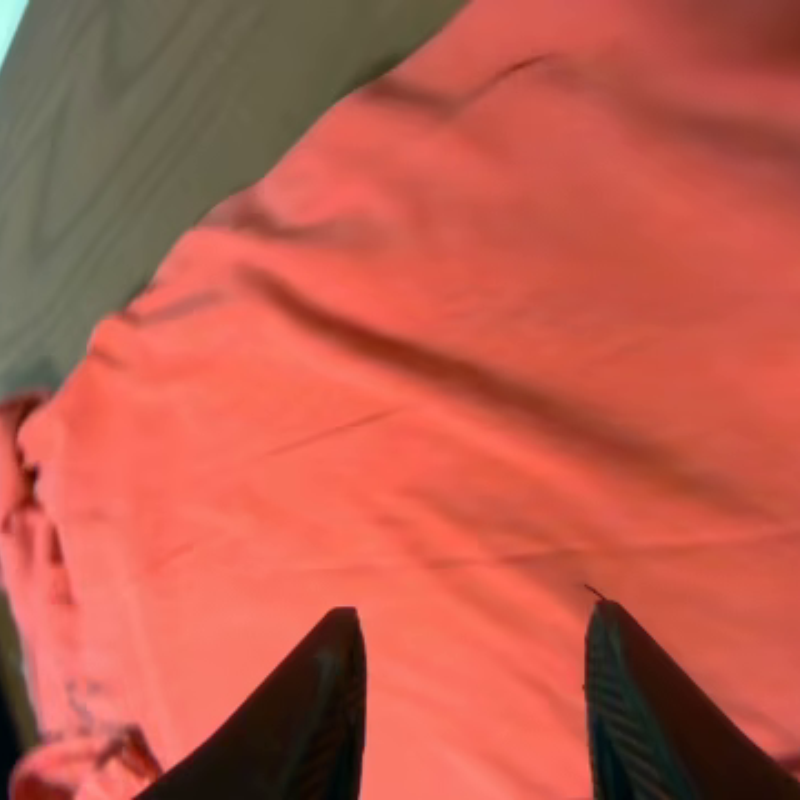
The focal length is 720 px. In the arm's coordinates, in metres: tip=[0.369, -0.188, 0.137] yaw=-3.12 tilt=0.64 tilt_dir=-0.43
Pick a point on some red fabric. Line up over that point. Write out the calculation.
Red fabric: pixel (647, 325)
Where the gripper would land: (748, 448)
Gap right in the image ≈ -0.033 m
Gap up in the image ≈ 0.036 m
Image right, in the arm's axes = (cos(yaw), sin(yaw)) = (cos(-3.12), sin(-3.12)) = (-1.000, -0.022)
Image up, in the arm's axes = (-sin(yaw), cos(yaw)) = (0.022, -1.000)
Move = gap right · image right + gap up · image up = -0.033 · (-1.000, -0.022) + 0.036 · (0.022, -1.000) = (0.034, -0.035) m
Target = tip + move = (0.369, -0.188) + (0.034, -0.035) = (0.403, -0.223) m
Distance to move = √(0.034² + (-0.035)²) = 0.049 m
Lined up already (within 0.02 m)? 0.049 ≥ 0.02, so no
